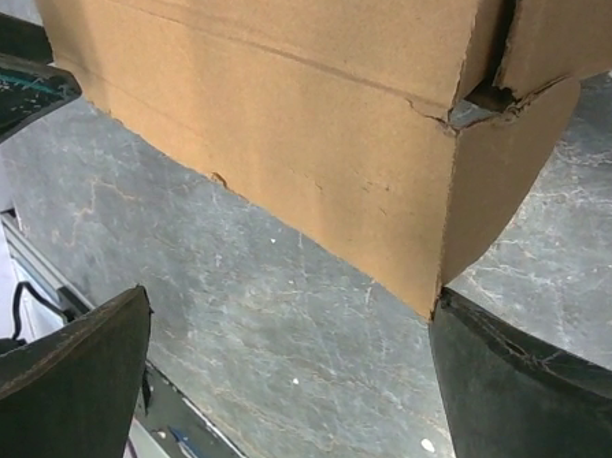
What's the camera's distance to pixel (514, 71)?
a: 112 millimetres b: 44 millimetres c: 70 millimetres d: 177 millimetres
a: 112 millimetres
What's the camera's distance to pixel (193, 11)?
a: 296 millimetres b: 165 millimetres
b: 165 millimetres
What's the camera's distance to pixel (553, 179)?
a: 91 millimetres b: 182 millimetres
b: 182 millimetres
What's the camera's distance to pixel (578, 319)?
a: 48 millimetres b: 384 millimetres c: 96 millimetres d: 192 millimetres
d: 192 millimetres
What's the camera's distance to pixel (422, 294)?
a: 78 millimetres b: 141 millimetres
b: 141 millimetres
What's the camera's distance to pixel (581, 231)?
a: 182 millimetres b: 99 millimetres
a: 182 millimetres
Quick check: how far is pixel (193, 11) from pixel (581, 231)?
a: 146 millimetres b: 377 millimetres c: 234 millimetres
a: 146 millimetres
